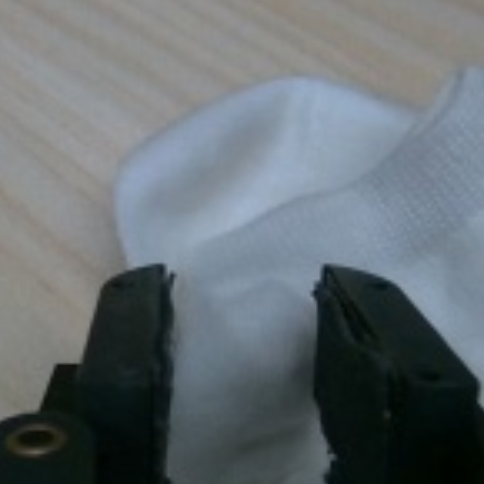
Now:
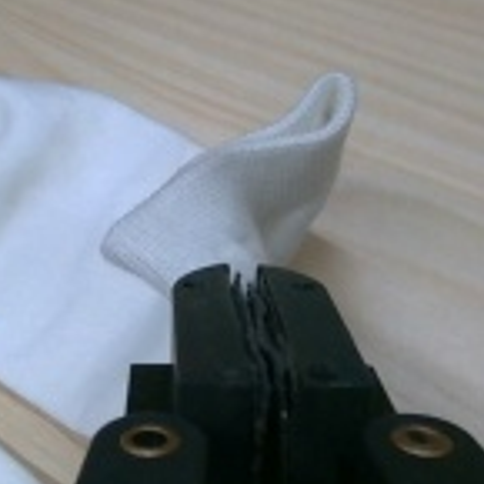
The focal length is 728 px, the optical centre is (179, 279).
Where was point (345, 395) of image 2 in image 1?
on the gripper
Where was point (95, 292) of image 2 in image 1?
out of view
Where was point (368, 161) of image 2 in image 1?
hidden
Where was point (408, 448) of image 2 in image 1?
on the gripper
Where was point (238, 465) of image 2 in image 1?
on the gripper
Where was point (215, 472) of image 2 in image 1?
on the gripper
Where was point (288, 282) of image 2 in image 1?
on the gripper
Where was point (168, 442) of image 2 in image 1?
on the gripper
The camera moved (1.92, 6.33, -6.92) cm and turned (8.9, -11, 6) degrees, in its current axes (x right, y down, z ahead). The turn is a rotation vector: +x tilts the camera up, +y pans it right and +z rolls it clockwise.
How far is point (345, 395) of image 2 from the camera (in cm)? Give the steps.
In image 1: it moves with the camera, so can't triangulate
Estimated depth ~ 7.5 cm
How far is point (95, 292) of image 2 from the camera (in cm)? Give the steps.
In image 1: out of view, so can't triangulate
Estimated depth ~ 18.2 cm
